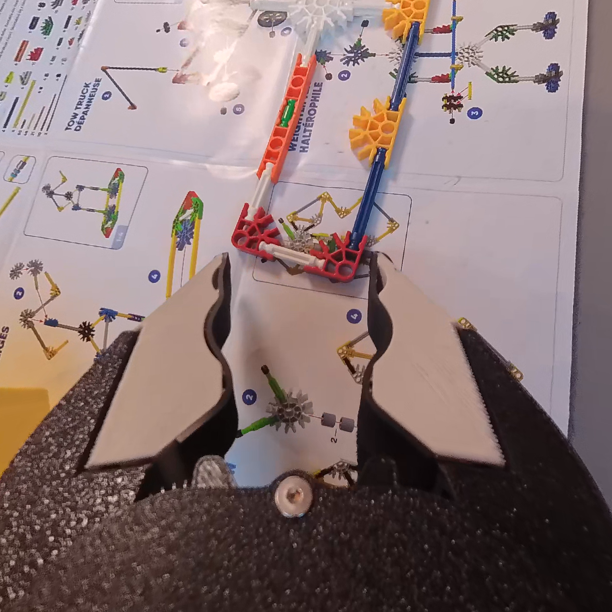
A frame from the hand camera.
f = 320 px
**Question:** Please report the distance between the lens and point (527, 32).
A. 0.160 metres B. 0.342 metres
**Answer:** A

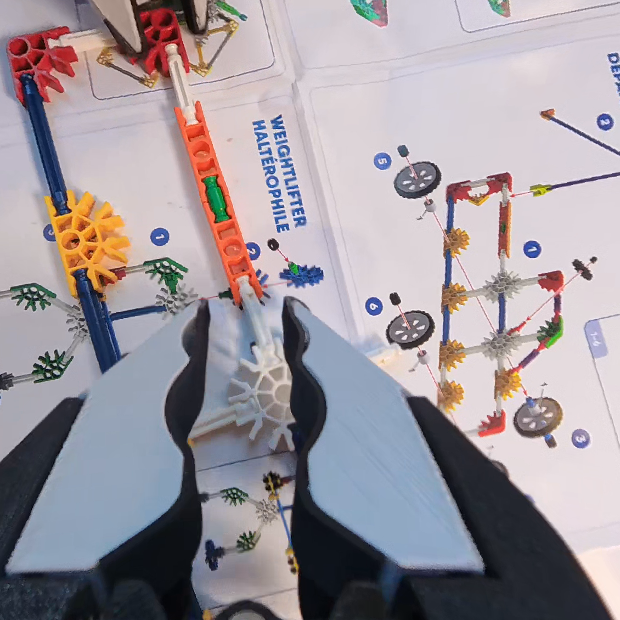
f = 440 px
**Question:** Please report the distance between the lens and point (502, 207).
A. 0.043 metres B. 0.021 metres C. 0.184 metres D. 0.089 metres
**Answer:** C

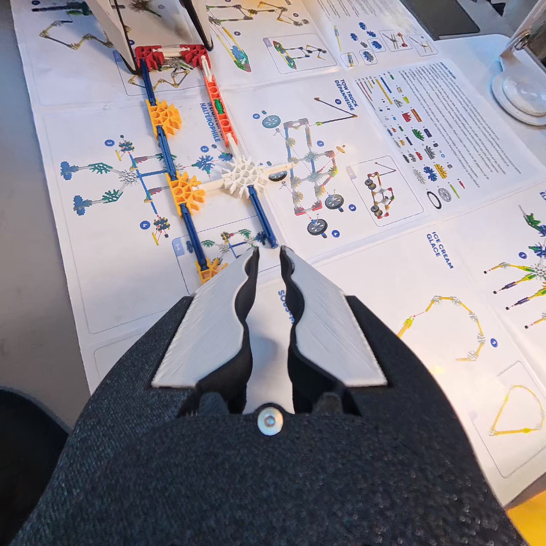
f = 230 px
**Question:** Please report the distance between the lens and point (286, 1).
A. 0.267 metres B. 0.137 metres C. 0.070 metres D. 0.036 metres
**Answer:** A

